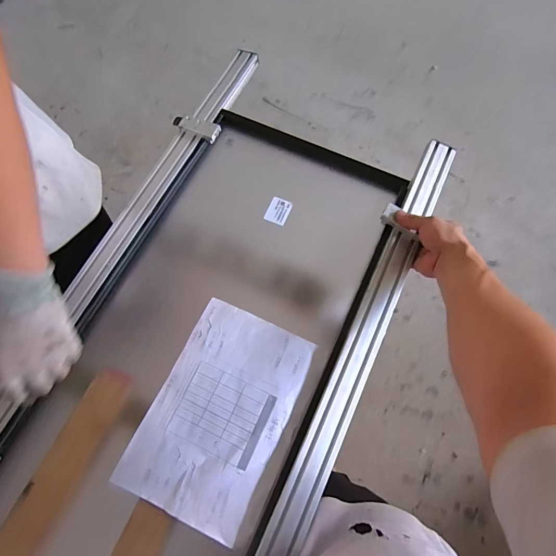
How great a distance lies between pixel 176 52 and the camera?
188.5 cm

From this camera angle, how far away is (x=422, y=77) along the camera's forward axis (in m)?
1.91

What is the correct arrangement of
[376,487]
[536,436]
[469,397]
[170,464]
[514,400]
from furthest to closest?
1. [376,487]
2. [170,464]
3. [469,397]
4. [514,400]
5. [536,436]

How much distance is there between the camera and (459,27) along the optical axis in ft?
6.71

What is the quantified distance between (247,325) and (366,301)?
194 mm

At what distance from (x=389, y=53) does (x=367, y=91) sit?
362 mm

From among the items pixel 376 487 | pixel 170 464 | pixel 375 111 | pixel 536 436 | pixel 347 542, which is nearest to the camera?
pixel 536 436

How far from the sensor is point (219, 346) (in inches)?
21.33

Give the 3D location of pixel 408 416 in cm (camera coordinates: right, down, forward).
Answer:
(50.7, 53.7, 132.3)

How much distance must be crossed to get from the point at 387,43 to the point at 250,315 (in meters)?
2.15

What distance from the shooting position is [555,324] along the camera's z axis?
4.749ft

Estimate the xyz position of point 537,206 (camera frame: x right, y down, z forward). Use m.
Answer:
(1.287, -0.352, 1.694)

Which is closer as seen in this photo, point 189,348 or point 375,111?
point 189,348

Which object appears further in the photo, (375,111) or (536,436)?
(375,111)

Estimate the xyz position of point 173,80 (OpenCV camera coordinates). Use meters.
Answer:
(-0.578, -1.088, 1.881)

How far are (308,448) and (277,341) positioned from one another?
0.517 feet

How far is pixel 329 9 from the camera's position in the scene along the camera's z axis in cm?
202.8

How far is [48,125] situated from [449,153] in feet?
2.27

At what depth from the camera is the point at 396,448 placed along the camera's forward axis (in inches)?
51.15

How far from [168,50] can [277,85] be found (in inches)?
25.50

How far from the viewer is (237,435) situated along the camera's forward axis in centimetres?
50.2

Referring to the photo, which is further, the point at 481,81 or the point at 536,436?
the point at 481,81

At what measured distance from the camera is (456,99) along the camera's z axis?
189.3cm
